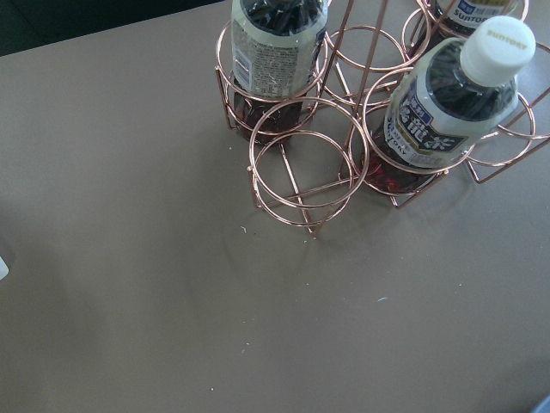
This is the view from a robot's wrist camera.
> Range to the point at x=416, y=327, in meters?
about 0.371 meters
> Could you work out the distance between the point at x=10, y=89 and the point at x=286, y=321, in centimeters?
about 37.5 centimeters
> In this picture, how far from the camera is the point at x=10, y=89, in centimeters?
about 42.3 centimeters
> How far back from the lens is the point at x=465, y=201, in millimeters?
about 403 millimeters
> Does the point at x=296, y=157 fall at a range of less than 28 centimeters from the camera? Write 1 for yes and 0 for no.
0
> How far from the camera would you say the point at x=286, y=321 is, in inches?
about 14.6 inches
